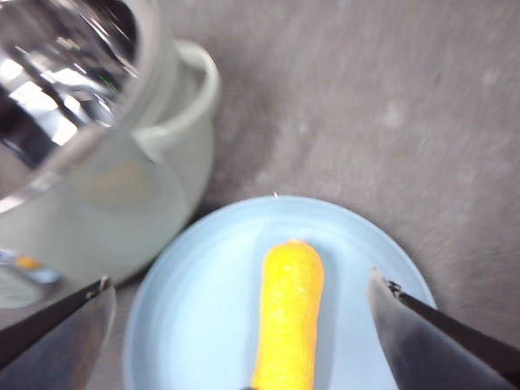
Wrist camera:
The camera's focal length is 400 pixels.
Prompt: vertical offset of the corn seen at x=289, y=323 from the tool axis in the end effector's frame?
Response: 7.8 centimeters down

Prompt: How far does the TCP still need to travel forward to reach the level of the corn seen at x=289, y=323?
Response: 8.4 centimeters

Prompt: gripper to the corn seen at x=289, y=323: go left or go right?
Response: right

